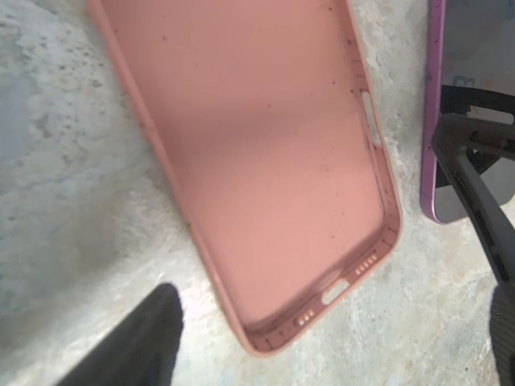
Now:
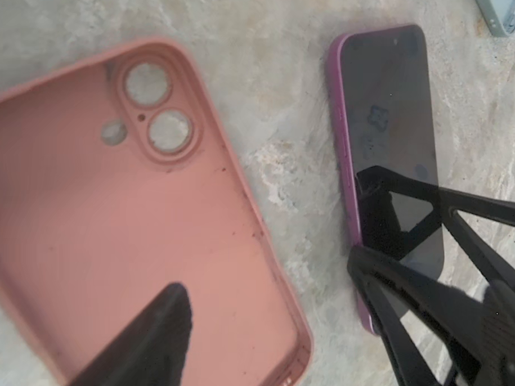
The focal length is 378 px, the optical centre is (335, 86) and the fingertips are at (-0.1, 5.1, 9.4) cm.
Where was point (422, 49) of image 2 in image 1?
out of view
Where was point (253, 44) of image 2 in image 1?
out of view
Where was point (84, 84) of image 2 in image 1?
out of view
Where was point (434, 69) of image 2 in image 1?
out of view
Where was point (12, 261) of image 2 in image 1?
[128, 39]
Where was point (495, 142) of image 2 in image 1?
out of view
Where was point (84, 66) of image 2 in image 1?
out of view
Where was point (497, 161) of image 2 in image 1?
out of view
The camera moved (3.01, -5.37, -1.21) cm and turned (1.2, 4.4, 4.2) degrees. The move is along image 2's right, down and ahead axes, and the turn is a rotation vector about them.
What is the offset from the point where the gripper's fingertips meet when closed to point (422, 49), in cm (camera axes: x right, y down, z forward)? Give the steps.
In image 1: out of view, so can't triangulate
Depth ~ 21.8 cm
Right of the camera = (x - centre x) * depth / focal length = (422 - 335) * 21.8 / 378 = 5.0 cm
Down from the camera = (y - centre y) * depth / focal length = (49 - 86) * 21.8 / 378 = -2.1 cm
From the fingertips = (right, down, depth) - fingertips = (5.0, -2.1, 21.8) - (-0.1, 5.1, 9.4) = (5.1, -7.2, 12.4) cm
Would the fingertips close on that exact spot? no
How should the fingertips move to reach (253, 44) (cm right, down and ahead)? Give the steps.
In image 1: out of view, so can't triangulate
Depth ~ 16.1 cm
Right of the camera ~ -3.5 cm
Down from the camera ~ -1.6 cm
From the fingertips = (right, down, depth) - fingertips = (-3.5, -1.6, 16.1) - (-0.1, 5.1, 9.4) = (-3.4, -6.7, 6.7) cm
Would the fingertips close on that exact spot? no
